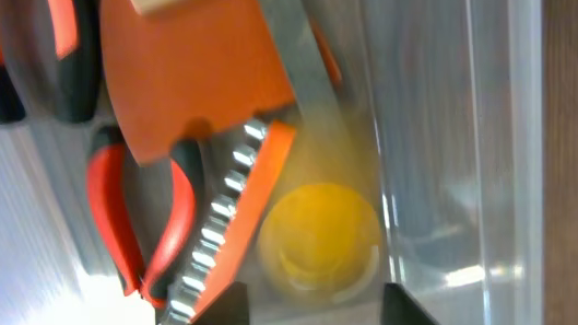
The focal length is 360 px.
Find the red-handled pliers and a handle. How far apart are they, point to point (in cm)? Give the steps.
Red-handled pliers: pixel (150, 280), depth: about 16.5 cm
Handle: pixel (104, 171), depth: about 15.4 cm
Offset across the image: about 5.3 cm
Depth offset = 16.5 - 15.4 = 1.1 cm
Distance = sqrt(offset across the image^2 + depth offset^2) = sqrt(5.3^2 + 1.1^2) = 5.4 cm
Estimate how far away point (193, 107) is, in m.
0.154
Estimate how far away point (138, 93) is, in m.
0.150
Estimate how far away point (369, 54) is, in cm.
16.2
